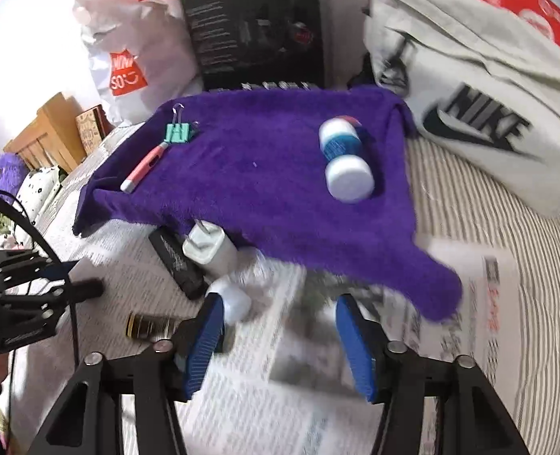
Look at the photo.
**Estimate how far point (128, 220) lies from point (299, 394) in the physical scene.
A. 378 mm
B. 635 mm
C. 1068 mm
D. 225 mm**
D. 225 mm

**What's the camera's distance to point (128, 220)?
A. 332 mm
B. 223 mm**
B. 223 mm

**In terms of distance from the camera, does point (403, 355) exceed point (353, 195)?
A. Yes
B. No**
B. No

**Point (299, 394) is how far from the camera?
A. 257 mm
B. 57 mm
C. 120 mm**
C. 120 mm

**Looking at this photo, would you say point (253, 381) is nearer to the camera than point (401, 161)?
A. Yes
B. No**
A. Yes

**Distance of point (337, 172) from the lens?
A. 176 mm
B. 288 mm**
A. 176 mm

